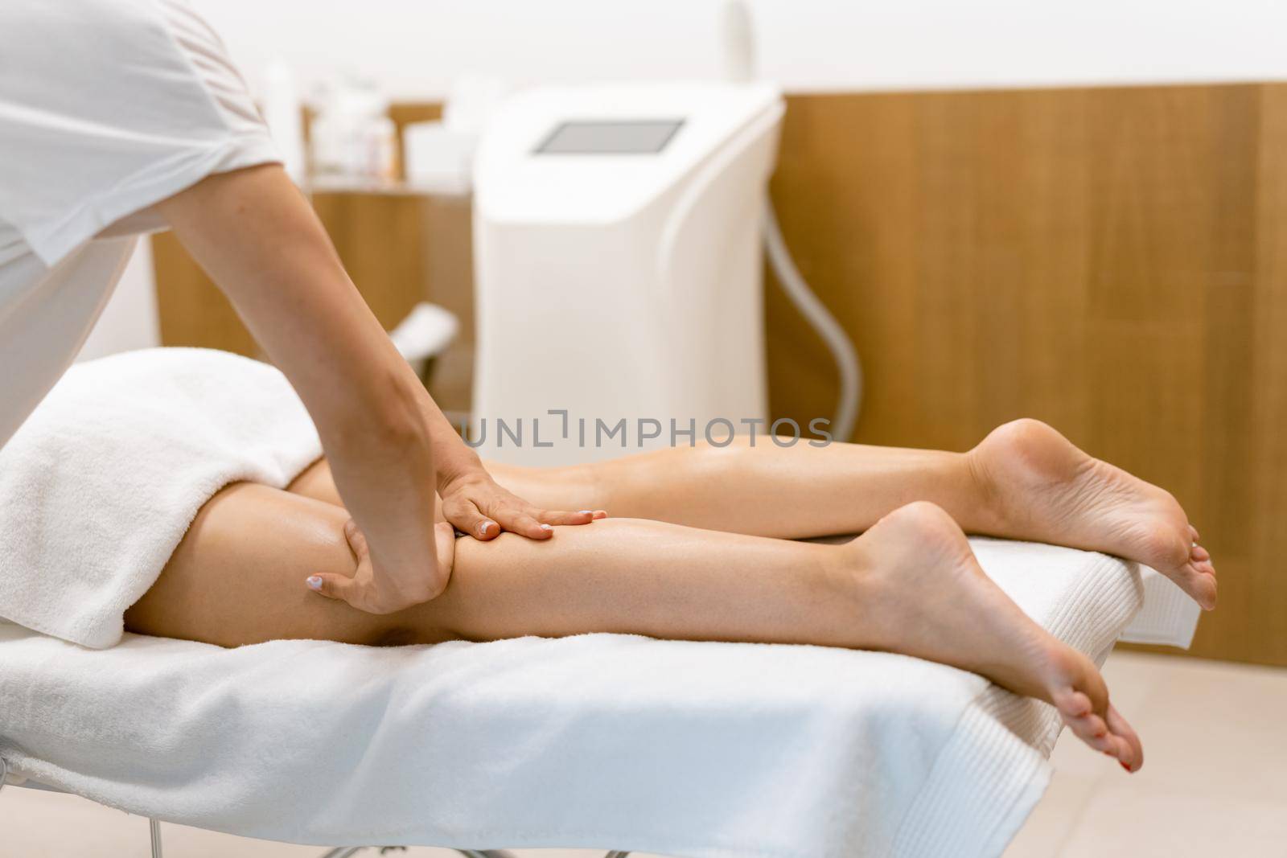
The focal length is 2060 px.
Which is nearest the camera out of the machine touchscreen display and pixel <590, 708>? -> Closer: pixel <590, 708>
Need depth of the beauty machine from the camera. Measure in feet. -> The beauty machine sits about 9.2 feet away.
Need depth of pixel <545, 427> from the camera. Measure in feet. -> Roughly 9.5 feet.
Pixel <22, 384> and pixel <795, 310>: which of them is farther from the lens? -> The more distant is pixel <795, 310>.
Please give distance of the beauty machine at <619, 268> from the machine touchscreen display at <609, 137>. Measure in feet. -> Straight line: 0.8 feet.
How far are pixel <22, 384> and pixel <795, 310> from each other in feet? -> Approximately 5.6 feet.
